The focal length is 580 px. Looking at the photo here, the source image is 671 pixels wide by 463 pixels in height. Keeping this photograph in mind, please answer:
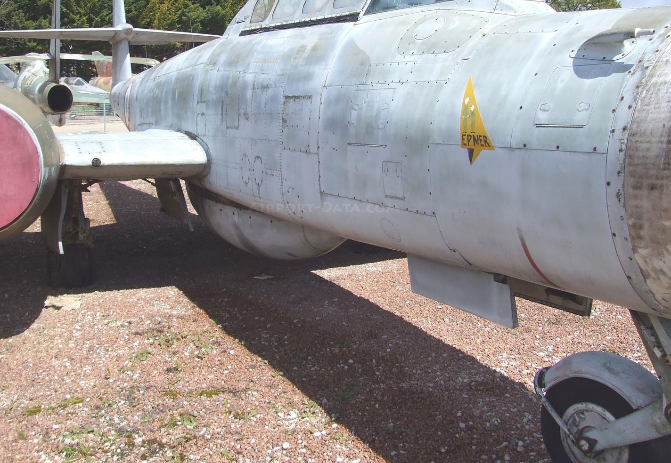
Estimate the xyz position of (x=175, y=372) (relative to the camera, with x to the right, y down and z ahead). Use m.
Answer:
(-1.16, 1.03, 4.21)

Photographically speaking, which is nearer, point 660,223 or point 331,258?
point 660,223

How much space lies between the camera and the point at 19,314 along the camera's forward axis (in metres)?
5.19

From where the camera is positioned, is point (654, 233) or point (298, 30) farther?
point (298, 30)

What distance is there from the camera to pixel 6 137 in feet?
14.0

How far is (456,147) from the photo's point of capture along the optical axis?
8.86 ft

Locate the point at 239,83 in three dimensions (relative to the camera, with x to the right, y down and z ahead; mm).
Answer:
(-804, -1232, 4738)

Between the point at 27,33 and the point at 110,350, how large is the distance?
24.8ft

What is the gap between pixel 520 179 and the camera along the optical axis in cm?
242

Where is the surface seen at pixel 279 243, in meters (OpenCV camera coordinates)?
(-0.50, 0.10, 5.10)

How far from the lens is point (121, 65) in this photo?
10746 millimetres

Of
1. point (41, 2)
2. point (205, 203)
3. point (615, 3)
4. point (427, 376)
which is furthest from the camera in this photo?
point (615, 3)

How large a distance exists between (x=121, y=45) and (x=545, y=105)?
10.2 metres

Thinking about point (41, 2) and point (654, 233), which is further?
point (41, 2)

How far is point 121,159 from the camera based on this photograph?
5.24 m

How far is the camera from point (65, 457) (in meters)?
3.18

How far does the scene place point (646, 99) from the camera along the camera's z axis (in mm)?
2006

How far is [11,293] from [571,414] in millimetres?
5168

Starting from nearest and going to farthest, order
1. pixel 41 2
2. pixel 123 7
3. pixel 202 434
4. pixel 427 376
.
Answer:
pixel 202 434
pixel 427 376
pixel 123 7
pixel 41 2

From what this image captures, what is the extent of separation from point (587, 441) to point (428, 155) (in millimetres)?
1559

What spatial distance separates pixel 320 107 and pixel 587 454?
2.42 meters

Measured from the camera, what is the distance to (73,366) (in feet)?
14.0

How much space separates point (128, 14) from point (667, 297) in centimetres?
4020
